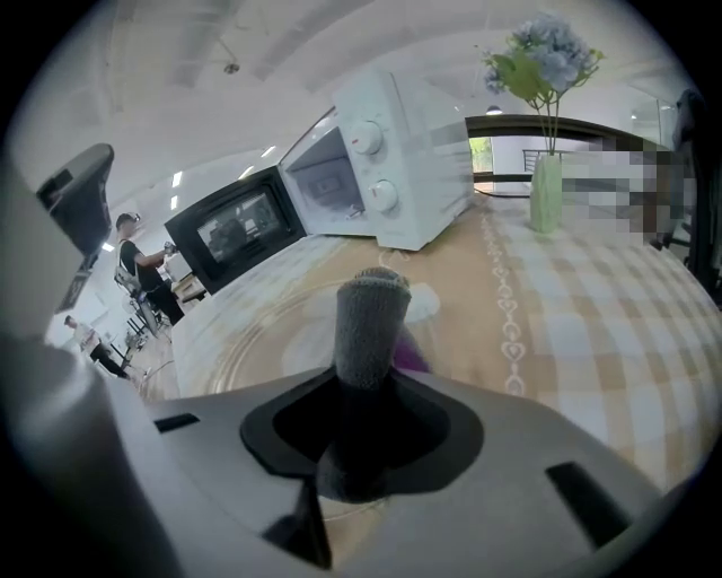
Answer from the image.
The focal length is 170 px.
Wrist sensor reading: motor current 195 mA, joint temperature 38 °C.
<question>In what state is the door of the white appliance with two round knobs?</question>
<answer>Wide open</answer>
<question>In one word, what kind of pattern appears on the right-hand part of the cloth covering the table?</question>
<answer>Checked</answer>
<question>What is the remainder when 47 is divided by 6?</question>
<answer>Five</answer>
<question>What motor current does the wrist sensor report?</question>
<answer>195 mA</answer>
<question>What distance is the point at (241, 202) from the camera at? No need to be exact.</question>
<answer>389 mm</answer>
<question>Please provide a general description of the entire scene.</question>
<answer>A white microwave with two knobs stands on a table covered with a checked cloth, near a pale green vase of blue flowers. Part of a gripper fills the foreground. People are visible in the background of a bright indoor space.</answer>
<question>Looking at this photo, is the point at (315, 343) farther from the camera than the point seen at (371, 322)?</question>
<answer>yes</answer>
